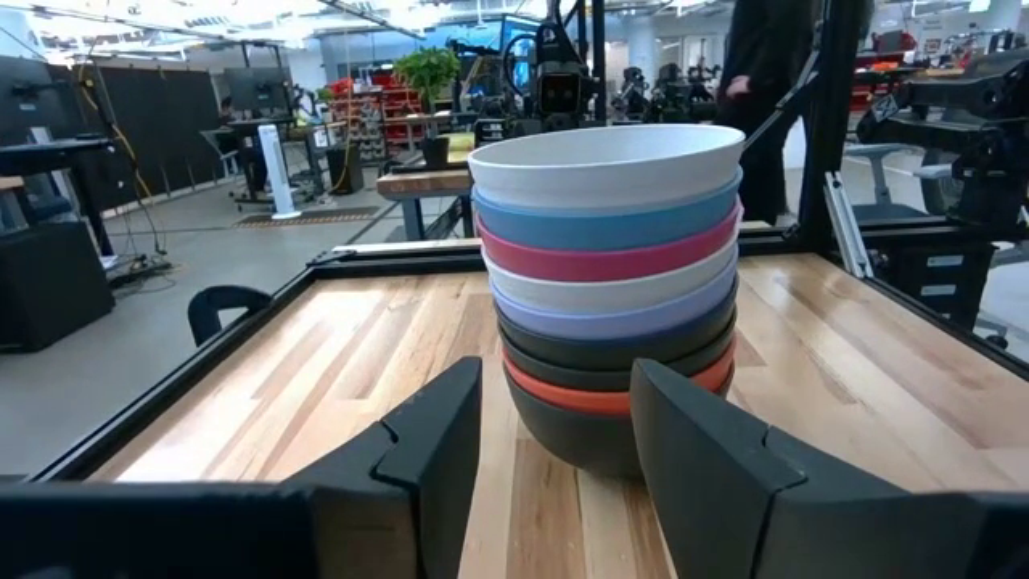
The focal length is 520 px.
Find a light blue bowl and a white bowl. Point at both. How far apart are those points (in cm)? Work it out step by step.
Light blue bowl: pixel (537, 227), depth ≈ 25.2 cm
White bowl: pixel (602, 169), depth ≈ 23.1 cm
Gap in the image plane ≈ 3.6 cm
Depth gap = 25.2 − 23.1 = 2.1 cm
Distance = √(gap in the image plane² + depth gap²) = √(3.6² + 2.1²) = 4.2 cm
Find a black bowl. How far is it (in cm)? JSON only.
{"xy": [584, 354], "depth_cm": 27.3}
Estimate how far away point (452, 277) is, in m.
0.759
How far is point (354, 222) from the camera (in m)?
5.185
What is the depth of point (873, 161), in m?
2.374
